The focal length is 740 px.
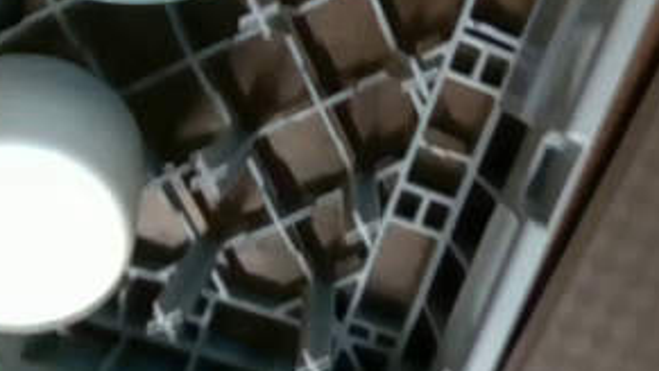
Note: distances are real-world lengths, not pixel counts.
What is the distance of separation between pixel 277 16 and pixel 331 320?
12.6 cm

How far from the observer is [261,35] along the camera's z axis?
320mm

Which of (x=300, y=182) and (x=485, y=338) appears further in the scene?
(x=300, y=182)

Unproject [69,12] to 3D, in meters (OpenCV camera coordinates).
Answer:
(-0.101, -0.067, 0.314)

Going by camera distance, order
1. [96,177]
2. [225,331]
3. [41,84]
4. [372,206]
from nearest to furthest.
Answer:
1. [96,177]
2. [41,84]
3. [372,206]
4. [225,331]

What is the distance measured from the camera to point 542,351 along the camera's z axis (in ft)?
1.16

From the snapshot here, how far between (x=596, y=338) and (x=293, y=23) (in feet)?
0.68

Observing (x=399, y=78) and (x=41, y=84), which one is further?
(x=399, y=78)

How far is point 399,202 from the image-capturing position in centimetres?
32.9

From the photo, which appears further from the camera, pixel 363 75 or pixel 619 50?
pixel 363 75

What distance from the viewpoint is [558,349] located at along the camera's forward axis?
1.155 feet

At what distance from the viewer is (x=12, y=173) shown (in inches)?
8.21

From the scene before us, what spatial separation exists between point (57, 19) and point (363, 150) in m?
0.13

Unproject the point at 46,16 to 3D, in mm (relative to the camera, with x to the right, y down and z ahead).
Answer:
(-109, -65, 312)

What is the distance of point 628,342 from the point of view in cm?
35.1

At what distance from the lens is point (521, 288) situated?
0.25m

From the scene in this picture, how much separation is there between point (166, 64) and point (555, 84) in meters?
0.16

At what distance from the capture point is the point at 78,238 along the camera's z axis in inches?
8.49

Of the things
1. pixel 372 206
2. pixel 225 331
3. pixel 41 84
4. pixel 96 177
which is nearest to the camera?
pixel 96 177

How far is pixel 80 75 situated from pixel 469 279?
6.21 inches

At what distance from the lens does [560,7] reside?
0.926 feet

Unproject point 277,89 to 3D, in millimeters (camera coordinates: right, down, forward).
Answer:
(-21, -40, 326)

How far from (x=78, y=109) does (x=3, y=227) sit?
4.4 centimetres
